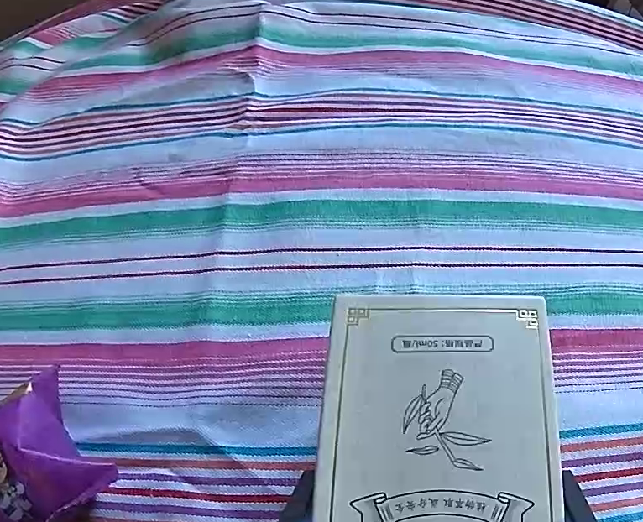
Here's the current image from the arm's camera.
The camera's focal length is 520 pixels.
**Point (382, 516) — depth?
1. 4.9 cm 2. 16.8 cm 3. 9.1 cm 4. 2.7 cm**
3. 9.1 cm

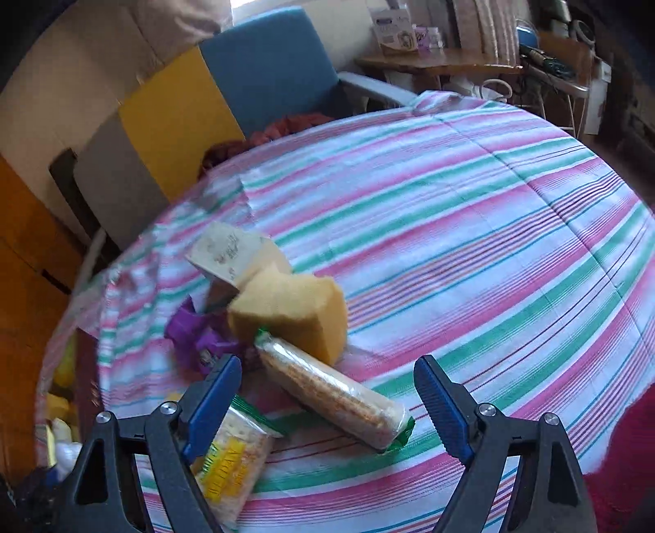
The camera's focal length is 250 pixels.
**Point (339, 456) — depth?
1. 14.2 cm 2. 22.5 cm**
1. 14.2 cm

